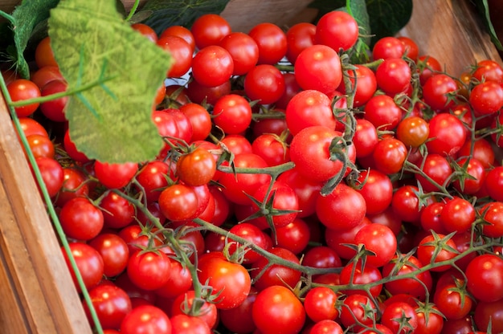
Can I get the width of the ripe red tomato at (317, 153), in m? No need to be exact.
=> Roughly 0.03 m
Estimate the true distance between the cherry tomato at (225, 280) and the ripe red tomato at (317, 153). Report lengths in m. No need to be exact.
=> Roughly 0.08 m
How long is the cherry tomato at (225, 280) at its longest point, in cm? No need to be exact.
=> Roughly 3 cm
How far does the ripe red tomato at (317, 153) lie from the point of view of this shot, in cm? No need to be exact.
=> Roughly 50 cm
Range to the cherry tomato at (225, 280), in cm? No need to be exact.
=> Roughly 48 cm
